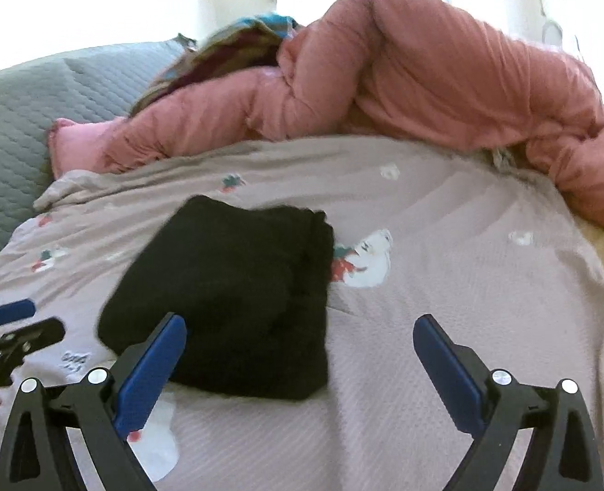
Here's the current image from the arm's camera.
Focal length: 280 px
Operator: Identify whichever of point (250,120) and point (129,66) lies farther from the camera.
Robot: point (129,66)
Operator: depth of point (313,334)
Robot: Point (313,334) sits about 200 mm away.
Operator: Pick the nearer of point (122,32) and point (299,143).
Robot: Point (299,143) is the nearer one.
